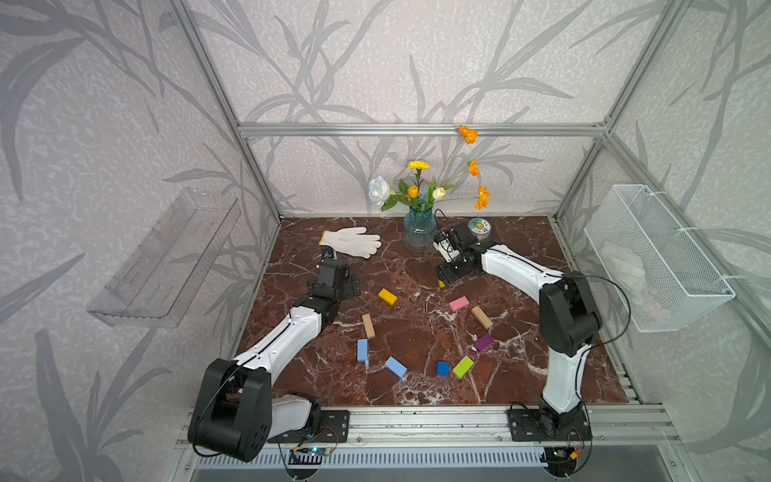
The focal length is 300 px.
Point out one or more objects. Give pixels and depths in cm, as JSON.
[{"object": "yellow rectangular block", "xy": [388, 298], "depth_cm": 98.8}, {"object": "purple block", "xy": [482, 343], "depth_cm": 89.4}, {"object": "dark blue cube block", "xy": [443, 368], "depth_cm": 84.9}, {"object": "blue glass vase", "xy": [420, 227], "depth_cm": 103.3}, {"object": "white knit glove", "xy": [355, 241], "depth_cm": 114.6}, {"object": "lime green block", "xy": [465, 364], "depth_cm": 84.7}]
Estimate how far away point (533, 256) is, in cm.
110.9
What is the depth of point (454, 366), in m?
0.84
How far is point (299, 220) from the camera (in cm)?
122.7
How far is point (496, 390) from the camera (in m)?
0.81
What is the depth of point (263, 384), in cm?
41.5
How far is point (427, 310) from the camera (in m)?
0.96
